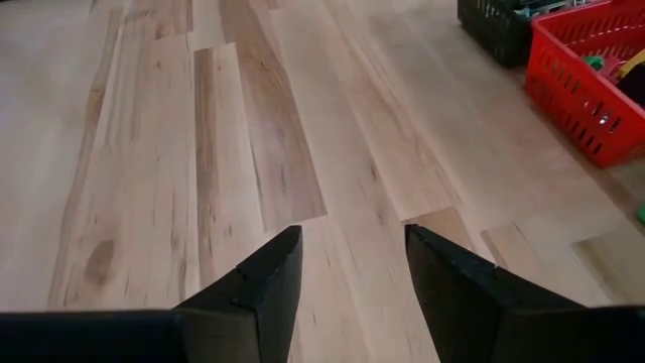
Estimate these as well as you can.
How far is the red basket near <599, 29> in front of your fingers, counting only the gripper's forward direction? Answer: Roughly 17.5 cm.
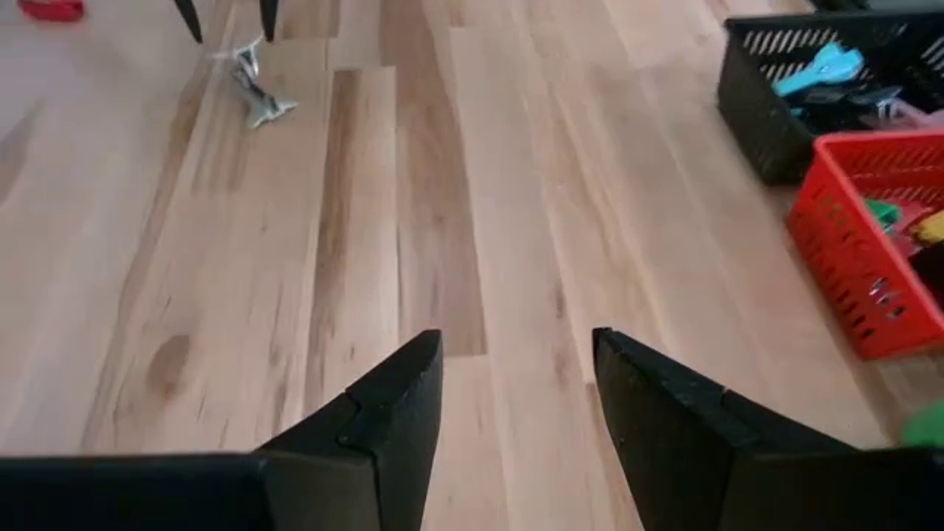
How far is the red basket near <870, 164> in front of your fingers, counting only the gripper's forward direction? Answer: Roughly 16.2 cm.
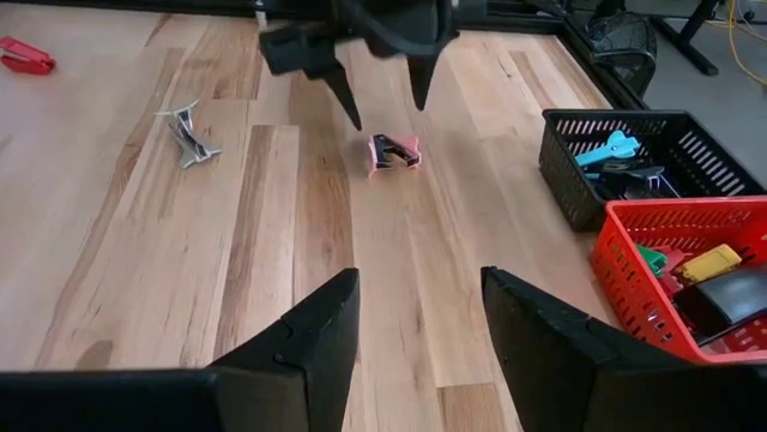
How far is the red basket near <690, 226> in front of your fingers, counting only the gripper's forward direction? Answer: Roughly 18.0 cm.
